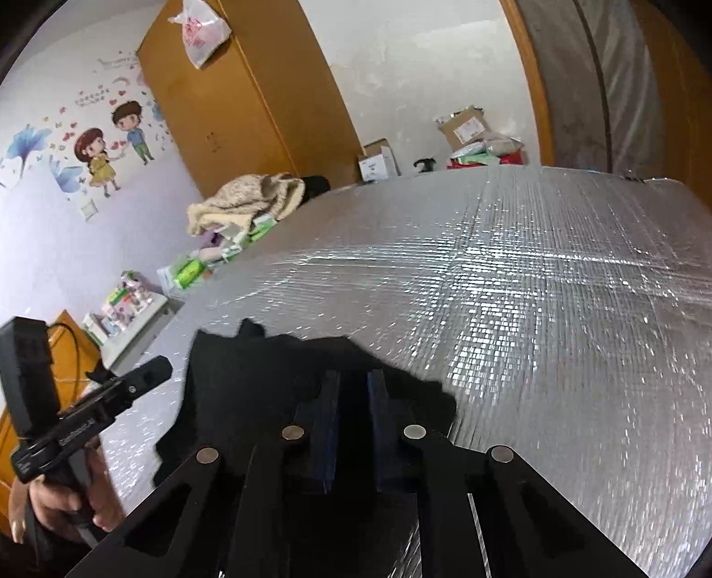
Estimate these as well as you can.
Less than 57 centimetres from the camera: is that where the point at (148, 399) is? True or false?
true

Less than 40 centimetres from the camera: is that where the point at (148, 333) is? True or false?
false

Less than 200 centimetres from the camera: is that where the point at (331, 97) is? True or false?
true

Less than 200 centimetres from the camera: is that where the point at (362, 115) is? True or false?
true

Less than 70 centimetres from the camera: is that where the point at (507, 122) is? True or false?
false

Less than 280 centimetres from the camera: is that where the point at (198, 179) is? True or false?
true

